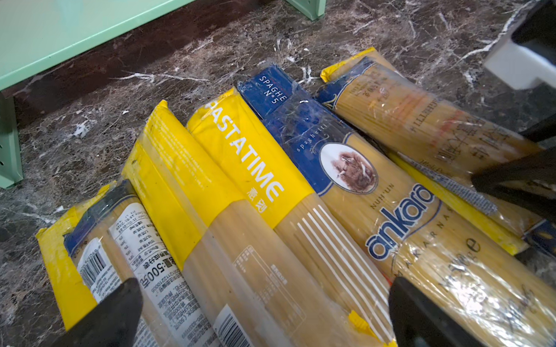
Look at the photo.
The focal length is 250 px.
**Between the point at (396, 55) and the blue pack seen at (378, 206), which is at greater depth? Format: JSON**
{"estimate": "point at (396, 55)"}

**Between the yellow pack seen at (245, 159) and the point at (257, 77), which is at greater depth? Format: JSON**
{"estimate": "point at (257, 77)"}

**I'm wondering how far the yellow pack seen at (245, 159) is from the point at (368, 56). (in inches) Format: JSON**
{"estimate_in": 9.0}

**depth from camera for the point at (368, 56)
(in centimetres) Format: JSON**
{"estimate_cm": 33.4}

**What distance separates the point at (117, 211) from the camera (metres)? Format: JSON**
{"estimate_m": 0.226}

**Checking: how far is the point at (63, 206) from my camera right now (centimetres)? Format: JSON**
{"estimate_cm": 29.3}

